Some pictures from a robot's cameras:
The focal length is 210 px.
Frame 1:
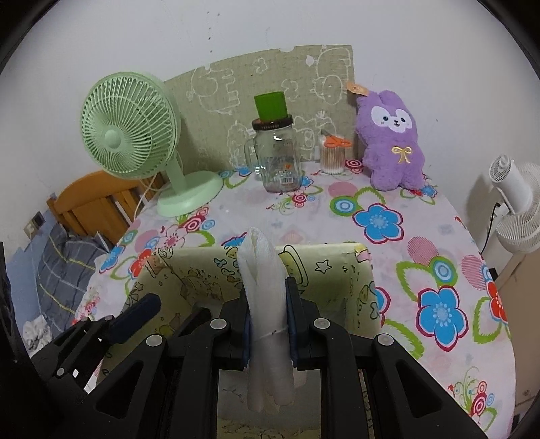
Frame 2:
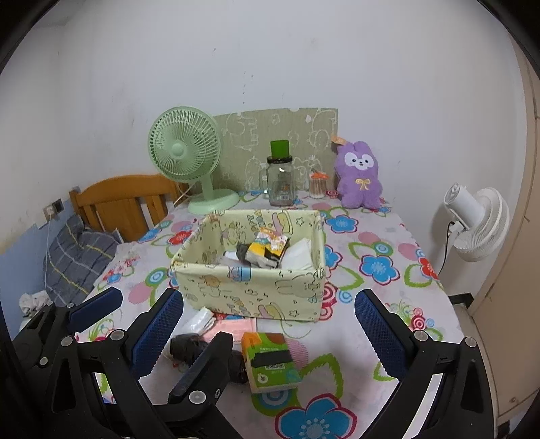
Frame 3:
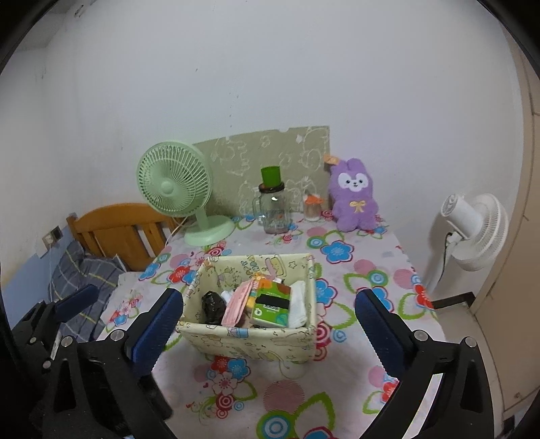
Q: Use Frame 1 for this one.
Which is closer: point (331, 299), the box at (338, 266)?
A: box at (338, 266)
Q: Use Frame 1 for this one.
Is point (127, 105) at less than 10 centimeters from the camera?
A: no
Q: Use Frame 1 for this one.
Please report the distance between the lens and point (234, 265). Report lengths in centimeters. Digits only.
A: 17.3
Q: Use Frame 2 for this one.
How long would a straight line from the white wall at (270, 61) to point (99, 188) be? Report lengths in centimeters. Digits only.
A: 98.8
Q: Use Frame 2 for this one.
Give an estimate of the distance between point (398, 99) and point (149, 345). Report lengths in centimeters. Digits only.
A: 78.8
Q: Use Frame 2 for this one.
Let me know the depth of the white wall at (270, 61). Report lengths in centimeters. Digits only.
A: 49.2
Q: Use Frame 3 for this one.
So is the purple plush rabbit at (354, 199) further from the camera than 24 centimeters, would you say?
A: yes
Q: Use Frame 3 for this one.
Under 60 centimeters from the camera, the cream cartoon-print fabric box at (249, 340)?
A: yes
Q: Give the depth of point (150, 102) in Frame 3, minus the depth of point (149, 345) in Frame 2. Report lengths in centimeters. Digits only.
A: 48.3
